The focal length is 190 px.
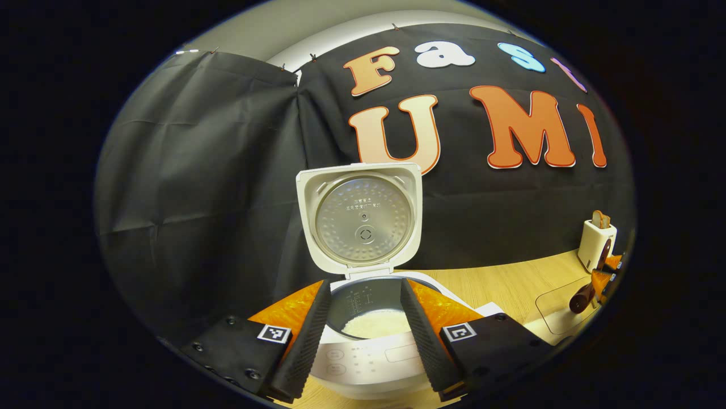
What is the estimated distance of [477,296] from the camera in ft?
1.225

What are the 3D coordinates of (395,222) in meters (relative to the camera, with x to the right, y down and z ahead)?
(0.065, 0.035, 0.353)

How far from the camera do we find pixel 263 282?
1.804ft

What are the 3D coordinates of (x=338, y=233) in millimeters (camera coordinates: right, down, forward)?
(-45, 59, 348)

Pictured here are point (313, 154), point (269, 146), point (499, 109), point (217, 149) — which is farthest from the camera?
point (313, 154)

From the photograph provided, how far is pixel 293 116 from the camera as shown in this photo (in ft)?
2.481

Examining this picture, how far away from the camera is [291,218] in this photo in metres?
0.688

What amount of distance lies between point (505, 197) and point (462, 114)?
0.979ft

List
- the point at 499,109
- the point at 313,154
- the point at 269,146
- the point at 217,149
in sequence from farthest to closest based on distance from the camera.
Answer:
the point at 313,154 > the point at 269,146 > the point at 217,149 > the point at 499,109

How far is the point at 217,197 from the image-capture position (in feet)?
1.494

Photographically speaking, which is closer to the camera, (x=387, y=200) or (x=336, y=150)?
(x=387, y=200)

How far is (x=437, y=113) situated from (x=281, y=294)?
35.53 inches

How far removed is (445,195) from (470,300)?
0.356 meters

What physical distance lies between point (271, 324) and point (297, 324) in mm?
15

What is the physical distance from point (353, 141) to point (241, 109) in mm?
518

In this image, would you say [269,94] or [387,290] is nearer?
[387,290]

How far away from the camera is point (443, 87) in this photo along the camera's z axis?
0.408 m

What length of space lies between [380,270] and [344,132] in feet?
1.946

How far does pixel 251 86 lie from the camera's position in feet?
1.875

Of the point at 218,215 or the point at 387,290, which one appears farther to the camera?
the point at 218,215

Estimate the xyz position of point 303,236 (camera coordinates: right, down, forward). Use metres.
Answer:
(-0.238, 0.136, 0.703)

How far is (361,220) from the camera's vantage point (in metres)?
0.346

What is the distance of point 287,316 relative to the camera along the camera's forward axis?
0.272ft
